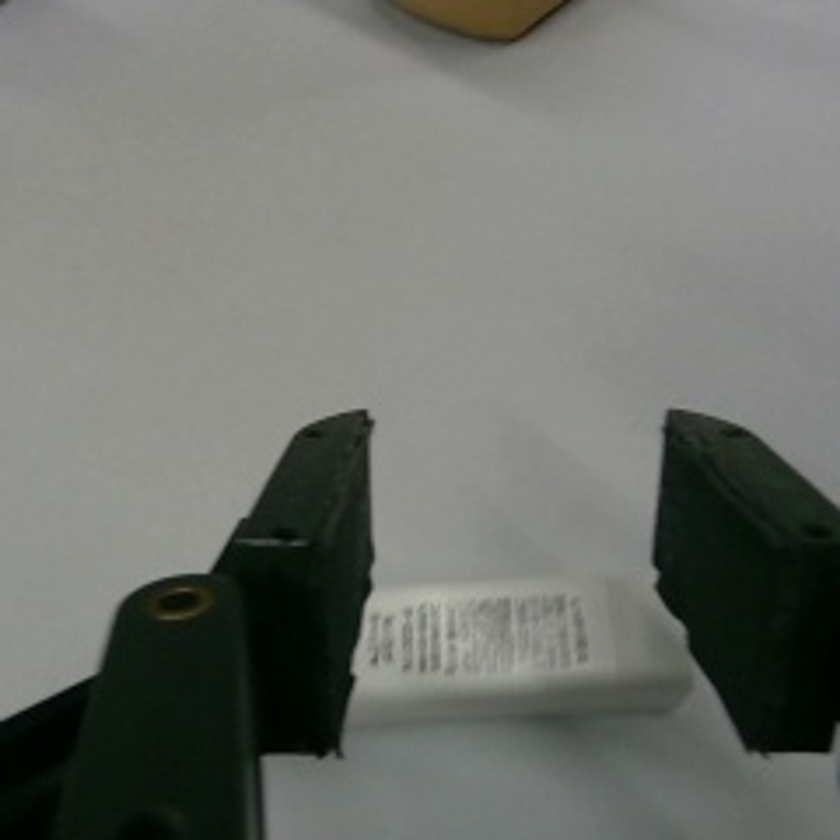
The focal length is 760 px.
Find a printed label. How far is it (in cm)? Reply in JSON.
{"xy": [505, 645], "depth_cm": 12.2}
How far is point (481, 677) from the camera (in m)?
0.12
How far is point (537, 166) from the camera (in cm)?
20.8
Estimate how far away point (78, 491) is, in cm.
17.0
